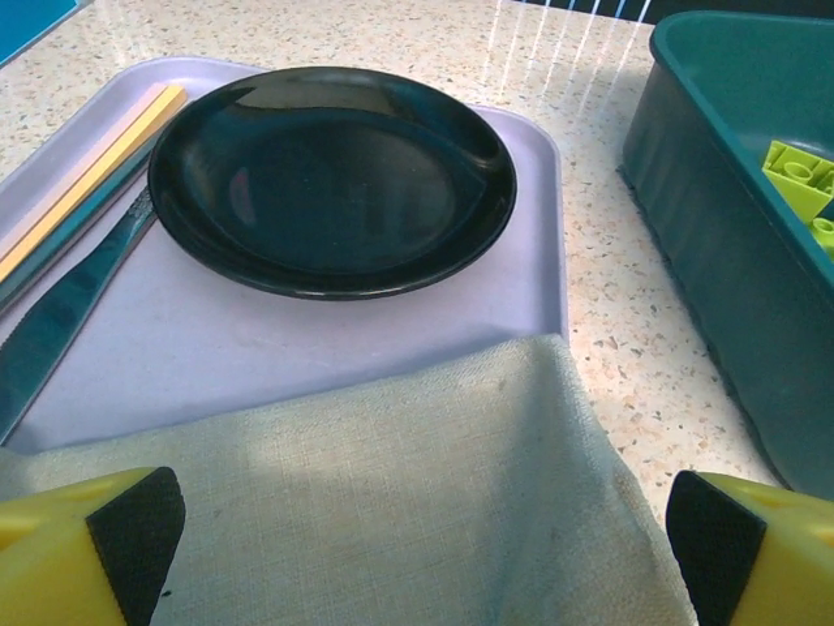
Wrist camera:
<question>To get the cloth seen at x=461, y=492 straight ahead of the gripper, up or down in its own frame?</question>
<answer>down</answer>
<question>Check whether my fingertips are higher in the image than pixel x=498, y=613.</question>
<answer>yes</answer>
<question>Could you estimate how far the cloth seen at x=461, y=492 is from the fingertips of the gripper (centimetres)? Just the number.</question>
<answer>4</answer>
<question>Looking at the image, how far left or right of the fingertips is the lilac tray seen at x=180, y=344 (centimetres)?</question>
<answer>left 8</answer>
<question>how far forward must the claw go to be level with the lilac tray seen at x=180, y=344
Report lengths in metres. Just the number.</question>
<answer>0.08</answer>
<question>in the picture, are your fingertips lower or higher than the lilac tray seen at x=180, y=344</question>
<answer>lower</answer>
